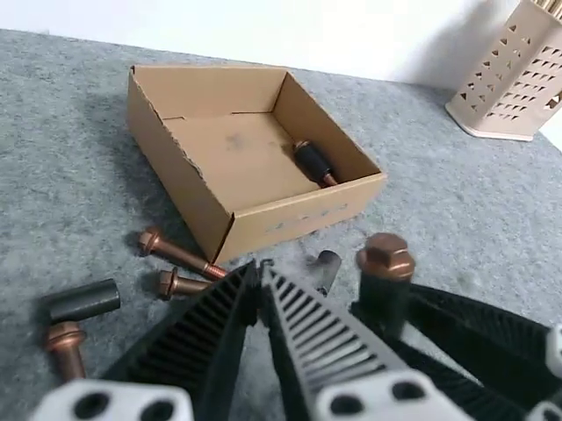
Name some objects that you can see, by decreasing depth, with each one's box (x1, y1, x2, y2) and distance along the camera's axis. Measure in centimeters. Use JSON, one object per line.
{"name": "beige plastic basket", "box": [446, 0, 562, 140], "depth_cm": 49.1}
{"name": "cardboard box", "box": [127, 66, 385, 262], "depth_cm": 35.1}

